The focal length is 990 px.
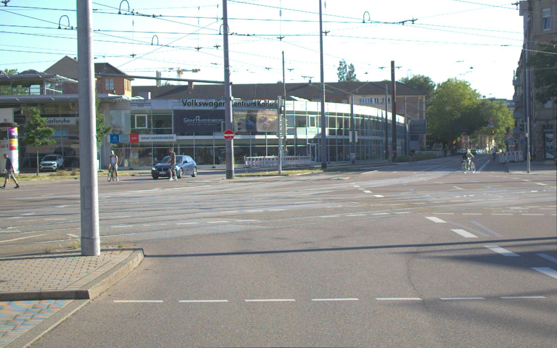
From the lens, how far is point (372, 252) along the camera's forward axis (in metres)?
15.8

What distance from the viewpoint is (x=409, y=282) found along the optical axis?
12467 mm

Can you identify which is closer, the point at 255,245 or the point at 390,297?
the point at 390,297

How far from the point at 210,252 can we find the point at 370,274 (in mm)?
3343

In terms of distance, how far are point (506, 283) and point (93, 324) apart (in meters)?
5.64

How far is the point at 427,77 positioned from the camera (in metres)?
56.0

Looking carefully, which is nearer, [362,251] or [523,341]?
[523,341]

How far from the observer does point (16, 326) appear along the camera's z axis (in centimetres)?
881

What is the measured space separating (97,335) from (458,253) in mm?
8477

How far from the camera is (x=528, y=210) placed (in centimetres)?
2445

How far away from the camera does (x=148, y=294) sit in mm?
11038

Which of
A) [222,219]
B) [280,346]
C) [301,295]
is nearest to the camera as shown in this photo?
[280,346]

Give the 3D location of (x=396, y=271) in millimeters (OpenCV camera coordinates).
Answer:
(1617, 1357, 13398)

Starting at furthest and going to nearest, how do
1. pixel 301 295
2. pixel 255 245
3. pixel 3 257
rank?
pixel 255 245, pixel 3 257, pixel 301 295

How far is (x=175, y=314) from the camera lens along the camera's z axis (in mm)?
9677

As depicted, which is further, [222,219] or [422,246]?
[222,219]

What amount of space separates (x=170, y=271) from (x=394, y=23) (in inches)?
758

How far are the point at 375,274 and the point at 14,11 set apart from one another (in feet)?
54.8

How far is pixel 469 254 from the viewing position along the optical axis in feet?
51.4

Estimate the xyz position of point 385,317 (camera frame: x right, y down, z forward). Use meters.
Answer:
(1.05, 1.41, 9.55)

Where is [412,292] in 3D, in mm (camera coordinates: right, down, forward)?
(1573, 1394, 11461)

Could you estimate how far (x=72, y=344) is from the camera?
26.4 ft

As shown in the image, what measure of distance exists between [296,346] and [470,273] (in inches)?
235
